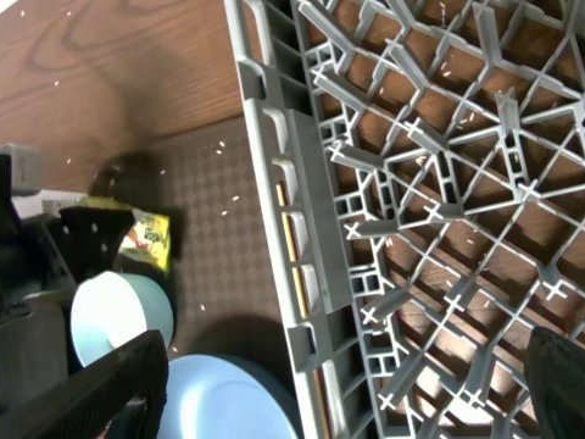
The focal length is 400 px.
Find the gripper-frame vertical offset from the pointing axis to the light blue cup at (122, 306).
20.4 centimetres down
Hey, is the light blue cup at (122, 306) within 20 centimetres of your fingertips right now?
no
